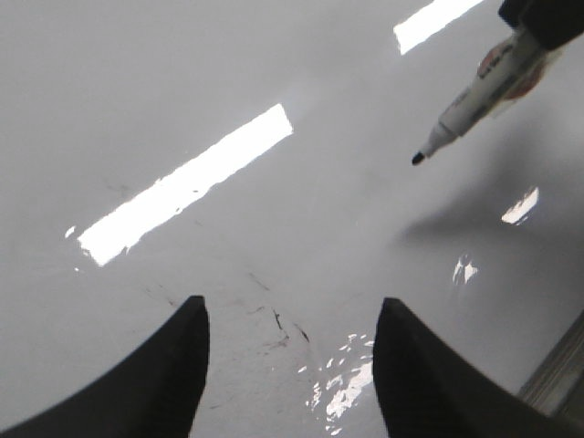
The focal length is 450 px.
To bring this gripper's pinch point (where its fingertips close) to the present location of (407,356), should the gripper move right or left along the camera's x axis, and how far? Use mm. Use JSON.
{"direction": "right", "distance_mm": 23}

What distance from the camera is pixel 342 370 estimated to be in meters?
0.22

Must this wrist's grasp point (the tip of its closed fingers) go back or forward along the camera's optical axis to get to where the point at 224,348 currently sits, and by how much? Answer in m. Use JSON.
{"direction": "forward", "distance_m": 0.101}

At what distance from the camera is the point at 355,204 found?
26.2cm

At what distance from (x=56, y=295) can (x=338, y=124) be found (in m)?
0.18

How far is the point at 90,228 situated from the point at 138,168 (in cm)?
4.1

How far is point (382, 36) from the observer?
0.32m

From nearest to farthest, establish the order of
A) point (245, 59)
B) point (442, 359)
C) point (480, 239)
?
1. point (442, 359)
2. point (480, 239)
3. point (245, 59)

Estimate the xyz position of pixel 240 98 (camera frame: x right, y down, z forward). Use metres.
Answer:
(-0.032, -0.064, 0.279)

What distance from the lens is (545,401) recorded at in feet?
0.76

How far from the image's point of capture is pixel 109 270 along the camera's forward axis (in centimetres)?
22.3

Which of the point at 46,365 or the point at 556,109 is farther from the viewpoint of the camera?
the point at 556,109

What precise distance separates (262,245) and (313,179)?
0.05 meters

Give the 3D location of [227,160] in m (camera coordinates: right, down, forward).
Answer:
(-0.037, -0.024, 0.259)

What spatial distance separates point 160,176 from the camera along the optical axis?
0.25 m

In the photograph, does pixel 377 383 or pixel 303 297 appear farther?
pixel 303 297

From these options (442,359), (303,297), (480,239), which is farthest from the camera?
(480,239)

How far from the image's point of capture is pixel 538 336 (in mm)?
247

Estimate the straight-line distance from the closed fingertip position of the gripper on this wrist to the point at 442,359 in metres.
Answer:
0.04

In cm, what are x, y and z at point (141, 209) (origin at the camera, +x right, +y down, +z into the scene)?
(-7.9, 0.4, 23.8)

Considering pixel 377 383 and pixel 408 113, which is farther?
pixel 408 113

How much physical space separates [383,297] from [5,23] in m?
0.27

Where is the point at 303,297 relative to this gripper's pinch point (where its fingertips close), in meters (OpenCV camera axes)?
(0.006, 0.017, 0.117)

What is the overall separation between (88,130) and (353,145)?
0.15 metres

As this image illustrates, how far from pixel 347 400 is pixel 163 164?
0.509 feet

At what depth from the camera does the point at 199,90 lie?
0.28 metres

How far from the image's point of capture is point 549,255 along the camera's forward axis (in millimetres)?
271
